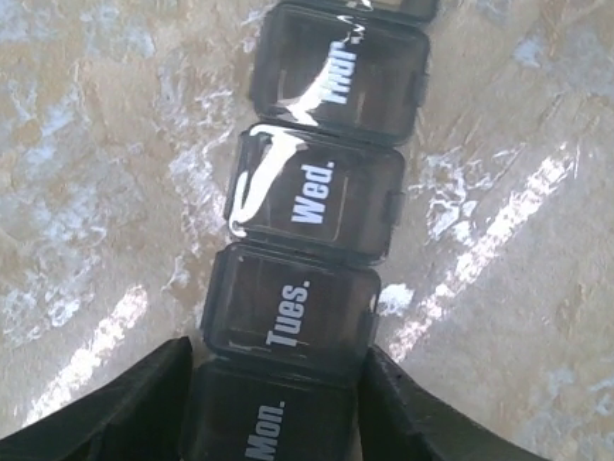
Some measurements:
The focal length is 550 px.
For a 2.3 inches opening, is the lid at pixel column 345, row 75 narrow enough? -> Yes.
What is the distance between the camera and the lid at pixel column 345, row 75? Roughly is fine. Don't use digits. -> Five inches.
